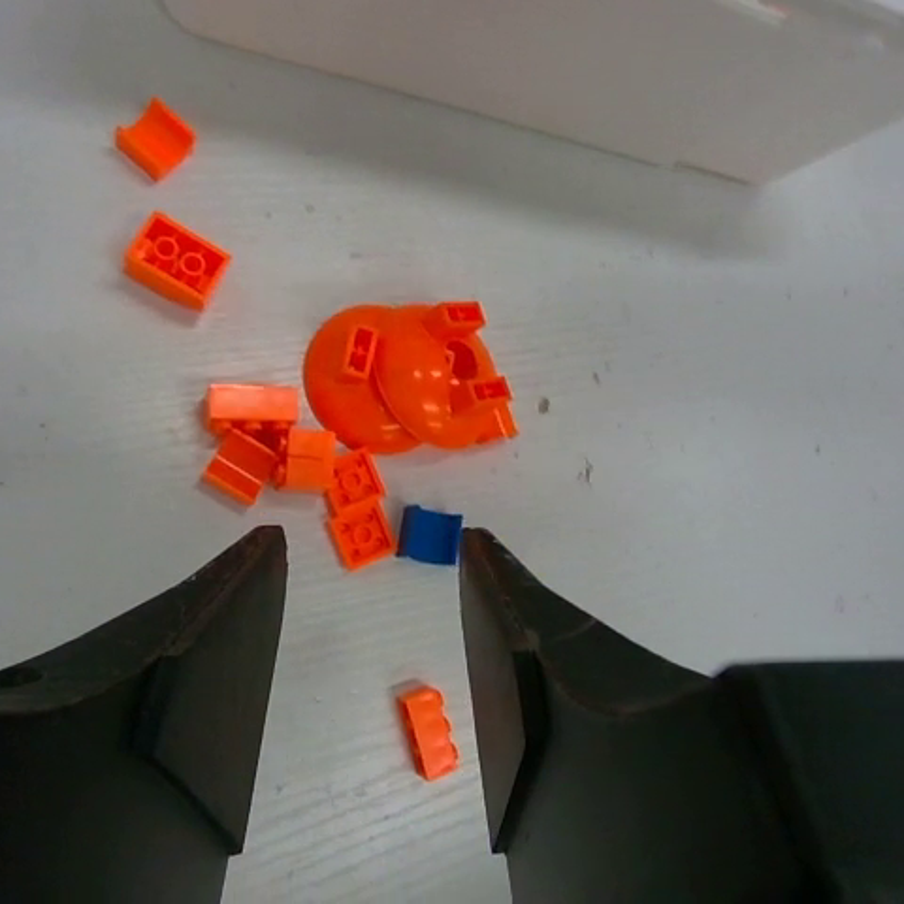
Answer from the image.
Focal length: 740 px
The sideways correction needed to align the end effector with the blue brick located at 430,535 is 0.012 meters to the right.
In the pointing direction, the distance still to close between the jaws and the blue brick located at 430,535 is 0.039 meters.
